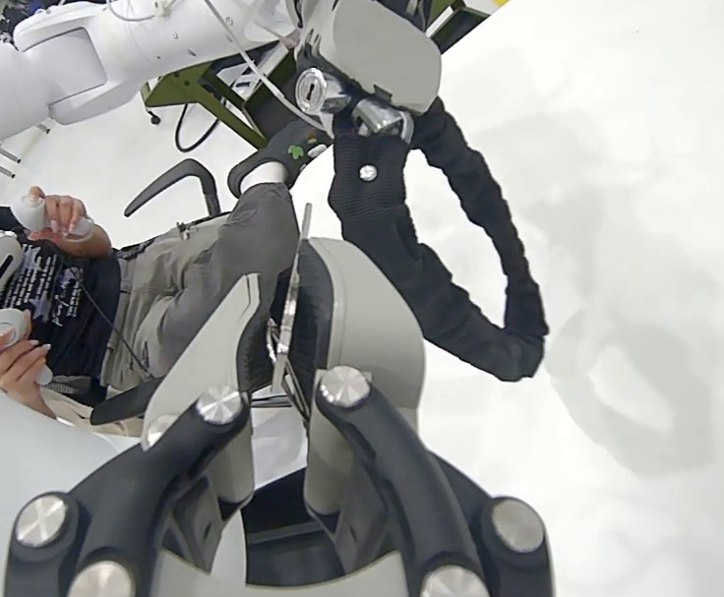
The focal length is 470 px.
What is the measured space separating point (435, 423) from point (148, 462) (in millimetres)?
413

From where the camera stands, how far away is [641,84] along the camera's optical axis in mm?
464

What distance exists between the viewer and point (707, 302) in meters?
0.374

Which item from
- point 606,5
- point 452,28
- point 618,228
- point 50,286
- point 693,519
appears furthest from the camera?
point 452,28

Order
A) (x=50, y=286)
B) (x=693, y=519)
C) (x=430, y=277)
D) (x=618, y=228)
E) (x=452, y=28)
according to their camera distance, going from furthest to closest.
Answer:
(x=452, y=28) > (x=50, y=286) > (x=618, y=228) > (x=693, y=519) > (x=430, y=277)

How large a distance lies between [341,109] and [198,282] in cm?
50.6

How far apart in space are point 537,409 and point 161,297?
0.727 metres

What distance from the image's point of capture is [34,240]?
32.31 inches

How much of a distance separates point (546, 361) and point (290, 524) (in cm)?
66.1

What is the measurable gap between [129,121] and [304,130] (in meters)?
2.835

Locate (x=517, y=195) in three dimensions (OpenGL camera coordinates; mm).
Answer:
(158, 108, -499)

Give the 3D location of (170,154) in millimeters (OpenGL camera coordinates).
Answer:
(-1083, 813, -2484)

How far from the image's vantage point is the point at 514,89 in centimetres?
55.2

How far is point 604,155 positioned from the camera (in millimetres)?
460

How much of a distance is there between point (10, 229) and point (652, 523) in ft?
3.331

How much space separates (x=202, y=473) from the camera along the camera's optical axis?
7.5 centimetres

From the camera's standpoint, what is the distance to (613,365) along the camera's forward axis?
39.5 cm

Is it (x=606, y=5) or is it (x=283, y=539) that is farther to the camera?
(x=283, y=539)

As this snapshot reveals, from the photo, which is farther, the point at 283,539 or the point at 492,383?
the point at 283,539

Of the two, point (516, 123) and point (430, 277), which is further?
point (516, 123)

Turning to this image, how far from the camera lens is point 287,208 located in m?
0.756

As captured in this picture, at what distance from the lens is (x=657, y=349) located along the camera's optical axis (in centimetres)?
38.2

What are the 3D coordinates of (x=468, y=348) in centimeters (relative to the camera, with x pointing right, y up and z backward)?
(5.3, -2.5, -25.2)
